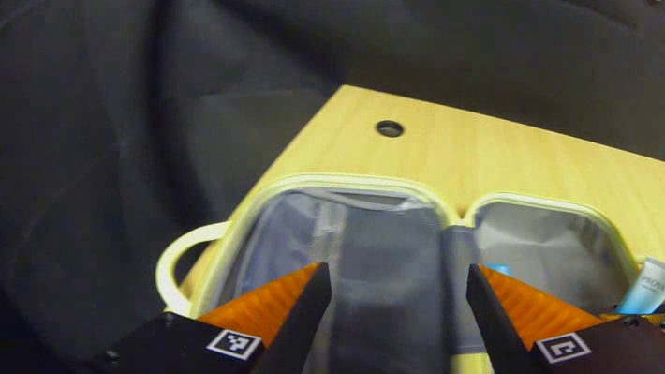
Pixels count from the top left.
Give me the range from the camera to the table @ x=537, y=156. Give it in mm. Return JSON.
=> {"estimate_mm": 515}
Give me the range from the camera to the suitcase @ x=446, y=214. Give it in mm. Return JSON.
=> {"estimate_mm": 329}
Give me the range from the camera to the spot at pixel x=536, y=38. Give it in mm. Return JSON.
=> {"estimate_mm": 398}
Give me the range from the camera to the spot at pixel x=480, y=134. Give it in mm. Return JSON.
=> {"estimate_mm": 575}
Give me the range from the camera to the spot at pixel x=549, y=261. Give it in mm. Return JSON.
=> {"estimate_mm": 322}
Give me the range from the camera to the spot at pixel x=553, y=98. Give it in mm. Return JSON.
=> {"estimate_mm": 492}
